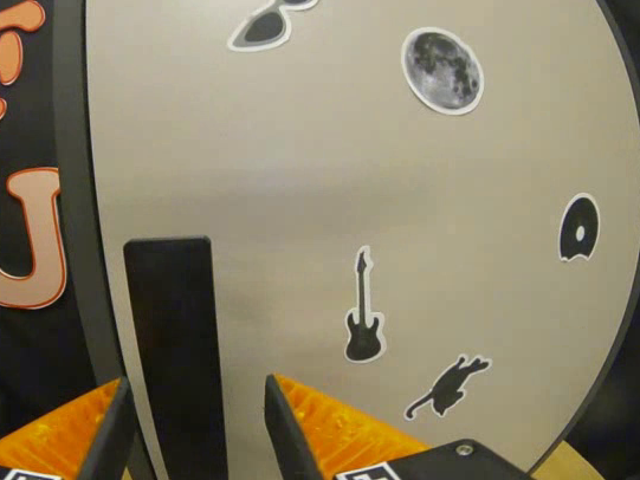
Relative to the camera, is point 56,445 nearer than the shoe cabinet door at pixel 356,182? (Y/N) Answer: Y
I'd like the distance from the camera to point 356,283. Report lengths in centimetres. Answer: It's about 17.3 centimetres away.
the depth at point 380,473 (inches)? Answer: Roughly 2.9 inches from the viewpoint.
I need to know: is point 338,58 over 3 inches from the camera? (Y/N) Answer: Y
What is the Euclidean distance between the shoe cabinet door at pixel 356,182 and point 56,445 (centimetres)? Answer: 15.5 centimetres or so.
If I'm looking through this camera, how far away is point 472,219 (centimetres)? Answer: I'd estimate 18.2 centimetres.
